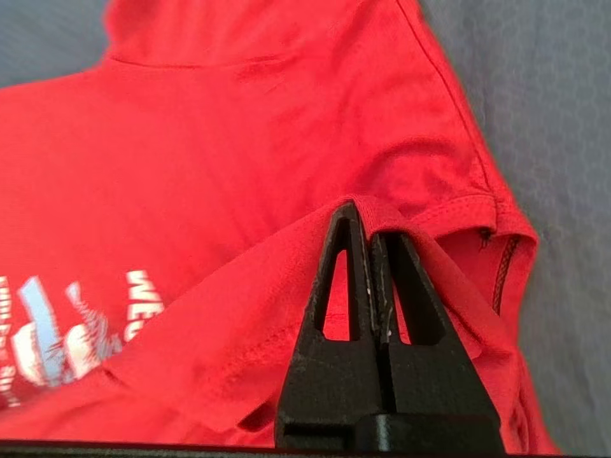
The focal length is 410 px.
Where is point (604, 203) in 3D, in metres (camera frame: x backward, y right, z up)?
(-0.156, 0.121, 0.010)

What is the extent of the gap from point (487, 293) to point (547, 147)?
6.7 centimetres

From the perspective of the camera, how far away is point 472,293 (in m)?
0.140

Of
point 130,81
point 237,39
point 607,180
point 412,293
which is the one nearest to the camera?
point 412,293

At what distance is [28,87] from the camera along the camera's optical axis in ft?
1.042

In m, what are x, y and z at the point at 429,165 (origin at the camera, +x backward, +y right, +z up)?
(-0.172, 0.054, 0.027)

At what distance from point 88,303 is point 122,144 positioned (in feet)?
0.370

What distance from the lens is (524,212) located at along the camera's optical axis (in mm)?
169

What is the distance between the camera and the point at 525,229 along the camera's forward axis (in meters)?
0.158

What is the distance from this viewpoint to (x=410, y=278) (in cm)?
10.5

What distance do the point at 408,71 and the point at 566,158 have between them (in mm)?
77

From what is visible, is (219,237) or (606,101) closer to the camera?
(606,101)

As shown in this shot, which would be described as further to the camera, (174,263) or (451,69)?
(174,263)

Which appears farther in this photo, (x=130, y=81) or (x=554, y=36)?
(x=130, y=81)

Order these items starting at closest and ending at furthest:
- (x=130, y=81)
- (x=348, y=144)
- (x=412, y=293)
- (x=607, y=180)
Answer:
(x=412, y=293) → (x=607, y=180) → (x=348, y=144) → (x=130, y=81)

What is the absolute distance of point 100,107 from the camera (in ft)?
0.926

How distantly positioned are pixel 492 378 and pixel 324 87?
153 millimetres

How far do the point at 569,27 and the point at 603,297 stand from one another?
0.375ft

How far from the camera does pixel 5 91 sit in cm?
33.0

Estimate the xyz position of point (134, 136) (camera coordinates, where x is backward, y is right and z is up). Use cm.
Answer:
(-26.6, -10.9, 5.9)

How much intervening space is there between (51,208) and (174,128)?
0.126m

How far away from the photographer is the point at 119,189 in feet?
0.890

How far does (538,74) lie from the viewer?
170 millimetres
